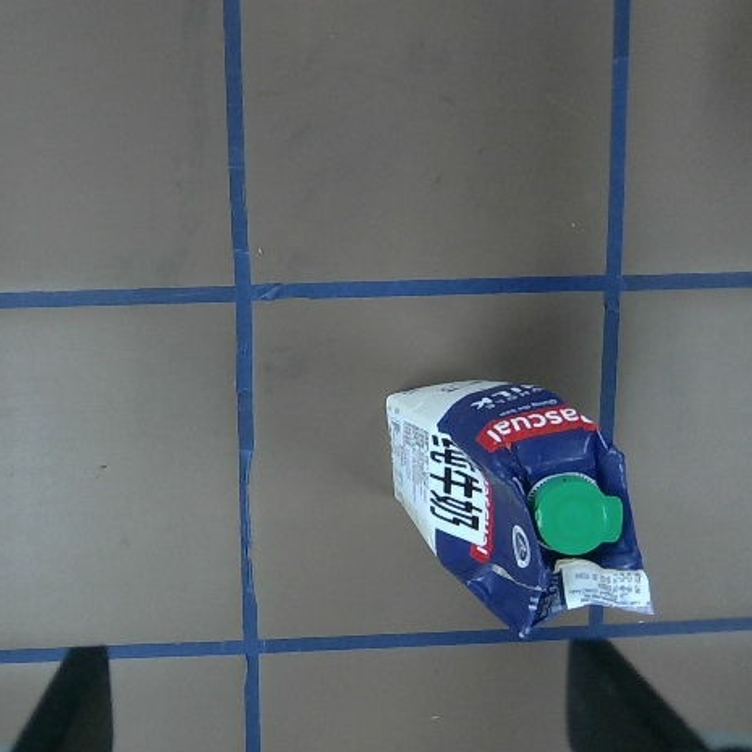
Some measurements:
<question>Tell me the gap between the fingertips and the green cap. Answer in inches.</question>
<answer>7.1</answer>
